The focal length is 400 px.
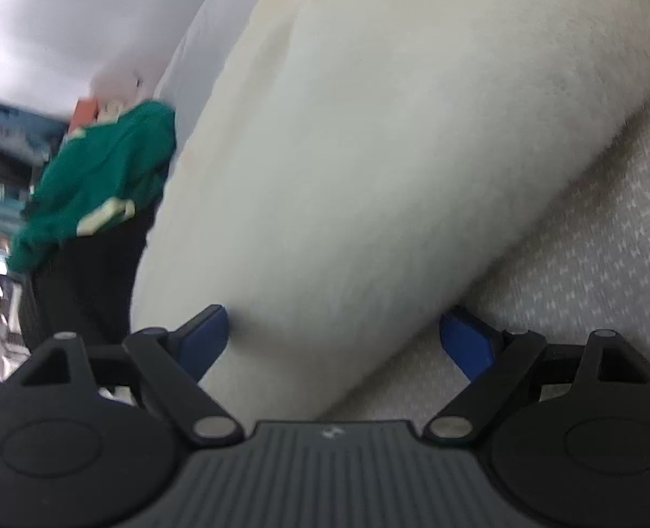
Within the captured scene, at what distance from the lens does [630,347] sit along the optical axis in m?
0.074

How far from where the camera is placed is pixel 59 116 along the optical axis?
1.893 m

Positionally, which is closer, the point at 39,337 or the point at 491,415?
the point at 491,415

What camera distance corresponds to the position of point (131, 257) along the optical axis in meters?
0.582

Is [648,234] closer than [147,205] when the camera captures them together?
Yes

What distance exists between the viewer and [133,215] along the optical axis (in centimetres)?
57.5

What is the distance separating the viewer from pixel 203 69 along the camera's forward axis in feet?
1.842

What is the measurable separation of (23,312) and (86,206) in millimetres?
264

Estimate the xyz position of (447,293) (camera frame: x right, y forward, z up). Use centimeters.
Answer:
(3.6, 11.6, -0.9)

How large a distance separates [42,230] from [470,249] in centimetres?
63.4

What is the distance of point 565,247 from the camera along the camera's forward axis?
117 mm

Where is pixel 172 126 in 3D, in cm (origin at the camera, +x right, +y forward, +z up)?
(-26.6, 62.6, 23.1)

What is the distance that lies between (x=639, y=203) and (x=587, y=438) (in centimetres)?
8.6

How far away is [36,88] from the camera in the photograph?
1679 mm

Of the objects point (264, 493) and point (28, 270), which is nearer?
point (264, 493)

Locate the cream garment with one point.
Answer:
(410, 139)

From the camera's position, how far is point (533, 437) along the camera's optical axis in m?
0.053

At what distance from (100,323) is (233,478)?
60.9 centimetres
